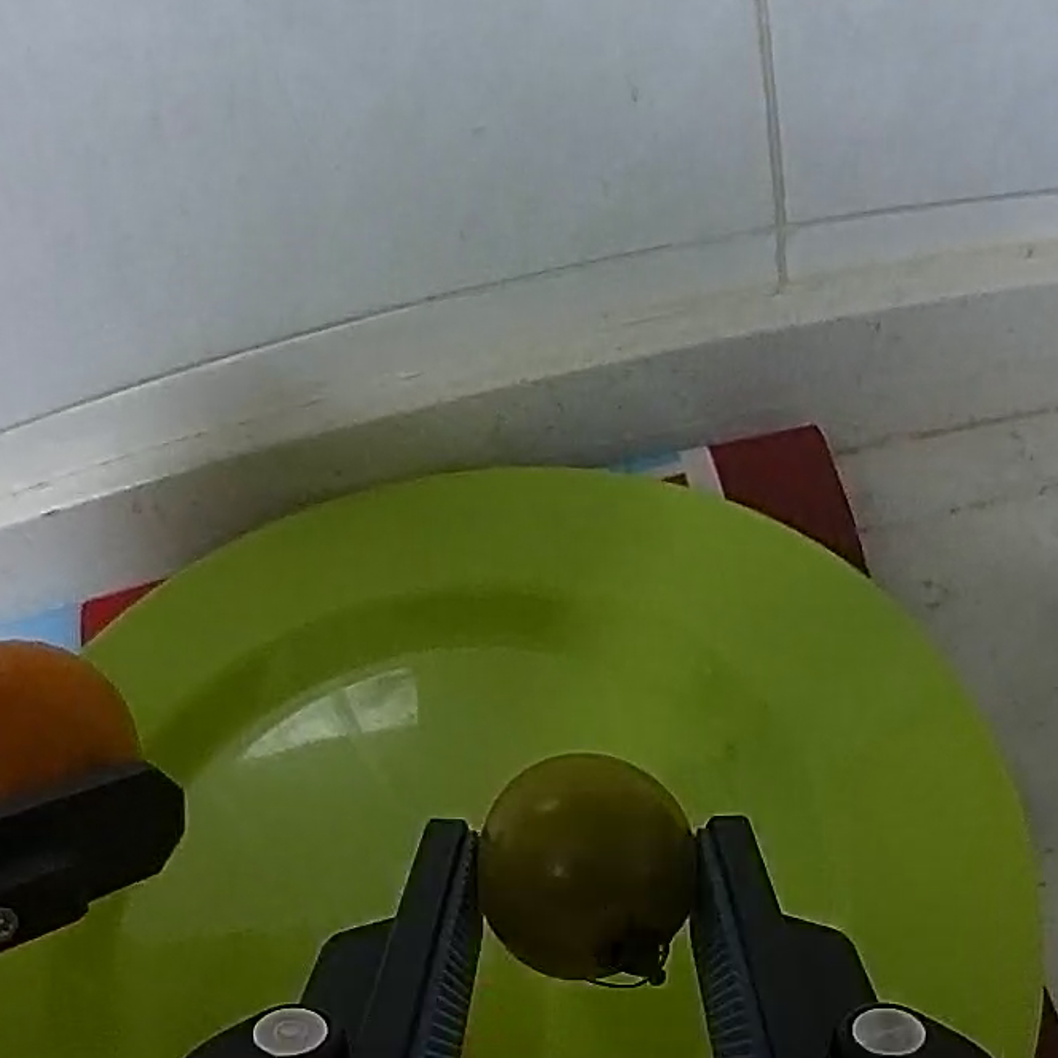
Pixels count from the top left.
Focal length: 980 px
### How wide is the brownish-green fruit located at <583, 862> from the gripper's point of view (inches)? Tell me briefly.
Just about 1.0 inches.

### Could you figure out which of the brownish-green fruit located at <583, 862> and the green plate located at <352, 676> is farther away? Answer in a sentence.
I'd go with the green plate.

